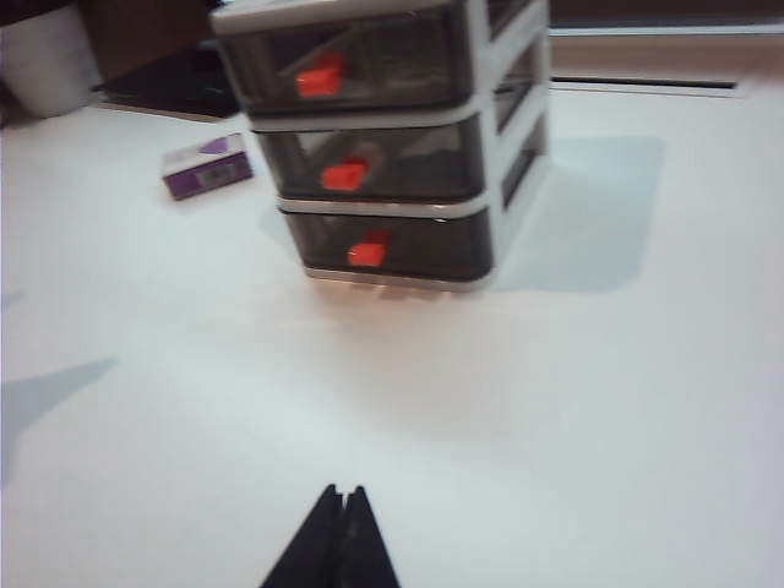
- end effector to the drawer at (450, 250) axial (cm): 20.7
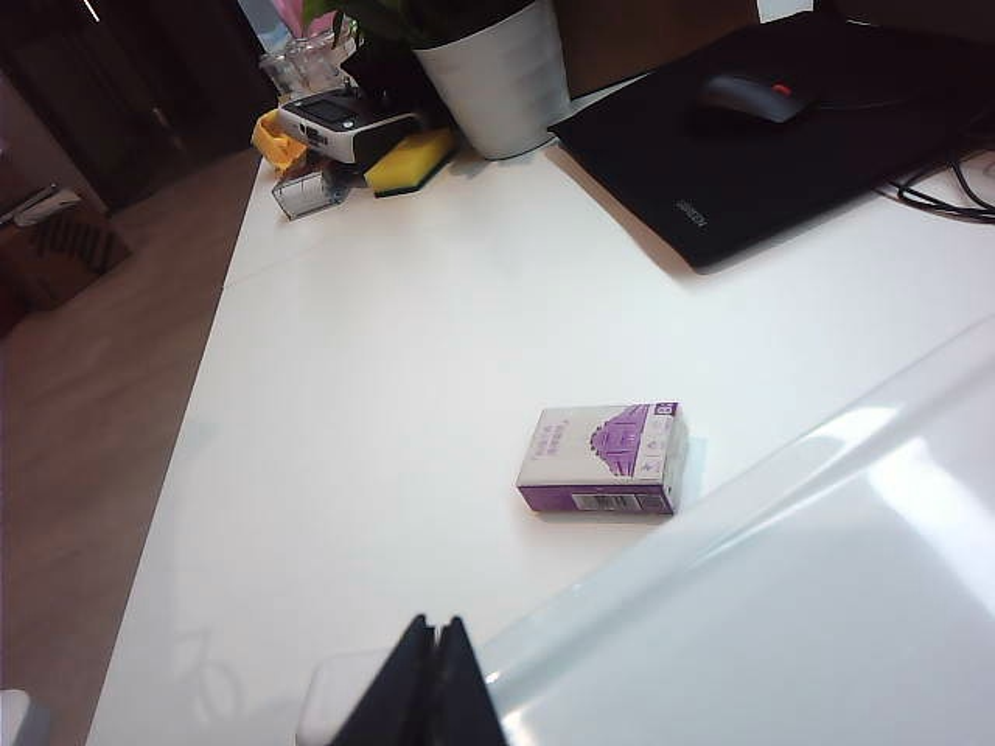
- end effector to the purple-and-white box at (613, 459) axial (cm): 20.3
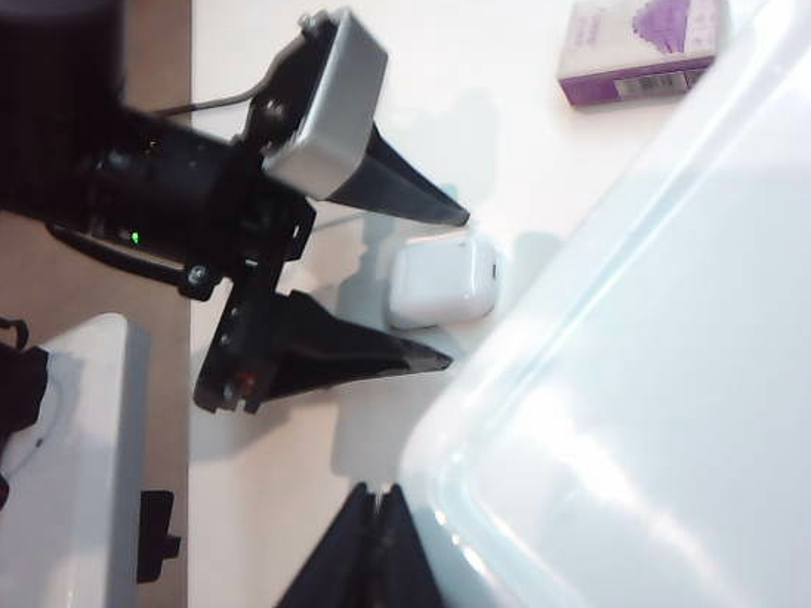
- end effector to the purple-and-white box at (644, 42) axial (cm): 26.3
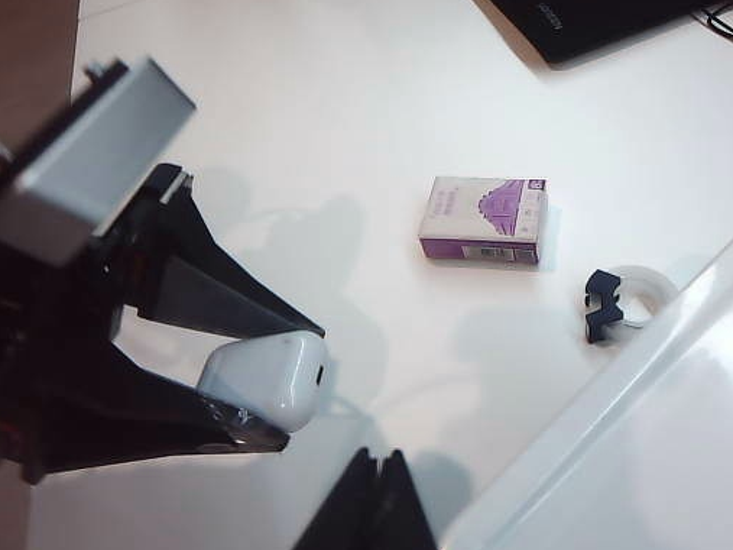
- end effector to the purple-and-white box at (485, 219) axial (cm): 28.4
